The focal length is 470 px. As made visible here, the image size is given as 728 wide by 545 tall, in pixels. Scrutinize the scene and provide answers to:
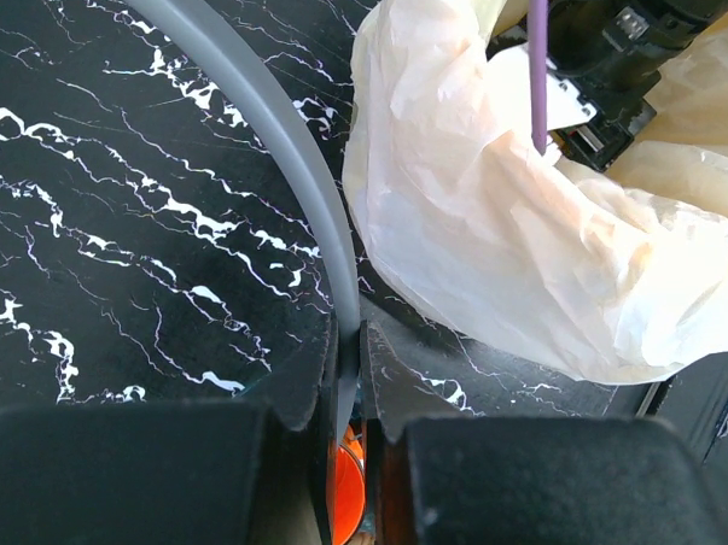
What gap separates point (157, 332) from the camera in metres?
0.395

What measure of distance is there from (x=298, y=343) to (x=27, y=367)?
223 mm

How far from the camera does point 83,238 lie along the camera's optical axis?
39.3cm

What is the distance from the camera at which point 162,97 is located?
40.9 cm

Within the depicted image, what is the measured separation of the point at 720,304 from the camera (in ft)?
0.593

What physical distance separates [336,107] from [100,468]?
1.402 feet

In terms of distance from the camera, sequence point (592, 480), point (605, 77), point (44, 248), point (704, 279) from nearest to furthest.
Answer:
point (592, 480) → point (704, 279) → point (605, 77) → point (44, 248)

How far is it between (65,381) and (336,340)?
35.3cm

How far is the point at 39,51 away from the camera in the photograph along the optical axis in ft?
1.314

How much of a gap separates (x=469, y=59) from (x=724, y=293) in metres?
0.132

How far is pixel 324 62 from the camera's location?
42.8 cm

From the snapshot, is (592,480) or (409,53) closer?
(592,480)

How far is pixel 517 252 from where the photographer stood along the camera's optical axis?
0.210 meters

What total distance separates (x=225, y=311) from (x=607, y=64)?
12.99 inches

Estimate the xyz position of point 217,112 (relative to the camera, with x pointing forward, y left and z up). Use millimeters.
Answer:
(414, 130, 142)

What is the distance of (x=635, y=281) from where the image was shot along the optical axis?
184 millimetres

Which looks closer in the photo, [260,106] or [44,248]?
[260,106]

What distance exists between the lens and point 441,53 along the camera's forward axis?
0.607ft

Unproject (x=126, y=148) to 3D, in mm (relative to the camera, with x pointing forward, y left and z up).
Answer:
(403, 206, 107)

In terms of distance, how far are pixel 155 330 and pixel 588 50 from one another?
377 millimetres

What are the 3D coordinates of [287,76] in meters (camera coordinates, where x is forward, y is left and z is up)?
(0.423, 0.069, 0.178)

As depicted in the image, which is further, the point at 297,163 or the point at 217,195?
the point at 217,195

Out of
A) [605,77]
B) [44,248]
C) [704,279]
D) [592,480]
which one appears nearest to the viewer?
[592,480]
